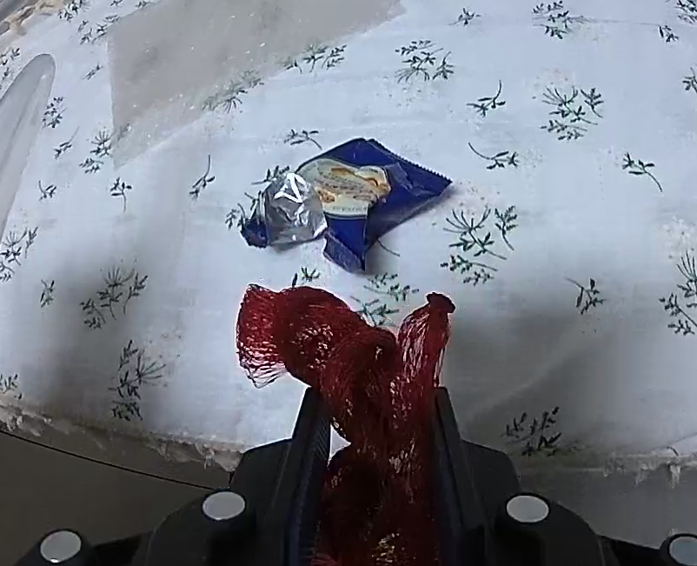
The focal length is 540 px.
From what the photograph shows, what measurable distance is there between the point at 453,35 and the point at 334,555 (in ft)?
1.046

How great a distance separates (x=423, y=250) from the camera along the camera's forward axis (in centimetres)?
25.8

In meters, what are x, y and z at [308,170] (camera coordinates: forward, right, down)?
(0.262, -0.020, -0.055)

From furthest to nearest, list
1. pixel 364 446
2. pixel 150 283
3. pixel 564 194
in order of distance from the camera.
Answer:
pixel 150 283 → pixel 564 194 → pixel 364 446

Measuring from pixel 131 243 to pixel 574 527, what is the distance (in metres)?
0.294

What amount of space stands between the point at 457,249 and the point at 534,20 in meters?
0.184

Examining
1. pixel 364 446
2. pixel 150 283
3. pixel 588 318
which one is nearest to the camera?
pixel 364 446

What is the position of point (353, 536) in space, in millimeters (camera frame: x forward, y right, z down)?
(100, 0, 51)

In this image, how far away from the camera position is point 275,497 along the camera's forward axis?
0.080m

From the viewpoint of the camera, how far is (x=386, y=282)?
25.5 centimetres

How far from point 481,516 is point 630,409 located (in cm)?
16.2

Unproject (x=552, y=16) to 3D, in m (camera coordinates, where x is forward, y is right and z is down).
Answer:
(0.312, 0.136, -0.180)

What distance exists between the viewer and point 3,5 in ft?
1.538

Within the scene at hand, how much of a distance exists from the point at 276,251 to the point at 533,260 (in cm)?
12.9

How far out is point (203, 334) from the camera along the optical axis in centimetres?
26.5

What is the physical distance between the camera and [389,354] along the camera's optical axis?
0.112 m

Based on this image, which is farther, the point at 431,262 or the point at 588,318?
the point at 431,262

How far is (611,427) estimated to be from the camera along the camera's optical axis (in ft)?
0.659

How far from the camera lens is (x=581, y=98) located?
27.8 cm

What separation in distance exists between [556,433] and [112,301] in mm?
244

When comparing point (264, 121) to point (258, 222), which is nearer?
point (258, 222)

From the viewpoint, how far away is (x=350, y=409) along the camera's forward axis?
0.107m

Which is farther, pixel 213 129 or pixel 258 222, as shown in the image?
pixel 213 129
